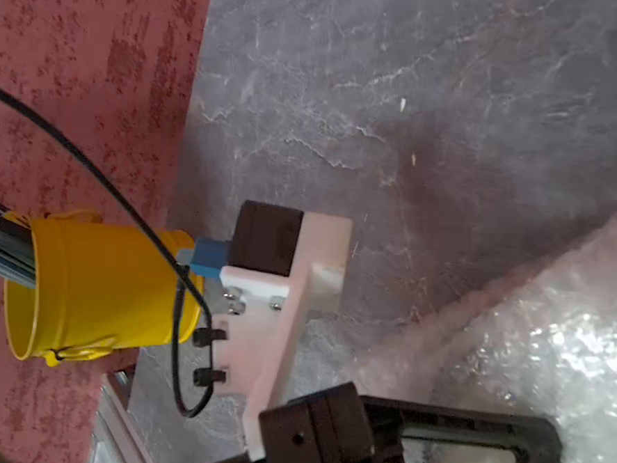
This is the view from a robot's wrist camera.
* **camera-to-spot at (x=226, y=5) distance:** 40.0 centimetres
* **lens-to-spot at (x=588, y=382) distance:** 16.6 centimetres
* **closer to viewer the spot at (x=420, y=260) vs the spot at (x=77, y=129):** the spot at (x=420, y=260)
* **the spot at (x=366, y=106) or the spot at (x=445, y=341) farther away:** the spot at (x=366, y=106)
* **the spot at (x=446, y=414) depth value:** 16.1 centimetres
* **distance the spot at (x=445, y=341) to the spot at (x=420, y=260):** 4.0 centimetres
